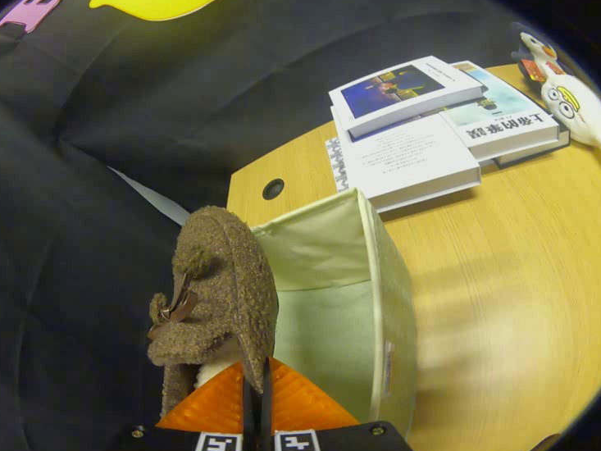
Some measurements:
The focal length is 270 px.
- estimated depth of the surface at (207, 374) (cm): 11.7
- estimated depth of the surface at (290, 342) (cm): 32.0
- estimated depth of the surface at (225, 444) (cm): 5.1
- estimated depth of the surface at (47, 368) (cm): 35.0
- estimated depth of the surface at (379, 403) (cm): 10.7
